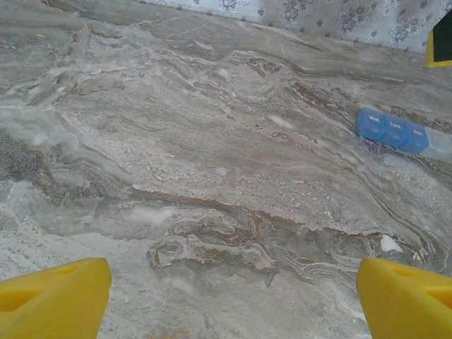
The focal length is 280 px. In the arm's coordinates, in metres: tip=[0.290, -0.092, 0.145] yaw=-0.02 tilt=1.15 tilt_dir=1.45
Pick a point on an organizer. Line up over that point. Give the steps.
Organizer: pixel (400, 133)
Going straight down, the gripper lands at: (194, 337)
Gap right in the image ≈ 0.235 m
Gap up in the image ≈ 0.222 m
Image right, in the arm's axes = (cos(yaw), sin(yaw)) = (cos(-0.02), sin(-0.02)) = (1.000, -0.020)
Image up, in the arm's axes = (-sin(yaw), cos(yaw)) = (0.020, 1.000)
Move = gap right · image right + gap up · image up = 0.235 · (1.000, -0.020) + 0.222 · (0.020, 1.000) = (0.239, 0.217) m
Goal = tip + move = (0.290, -0.092) + (0.239, 0.217) = (0.529, 0.125) m
Length of the move = √(0.239² + 0.217²) = 0.323 m
Lined up before moving (within 0.02 m)? 0.323 ≥ 0.02, so no
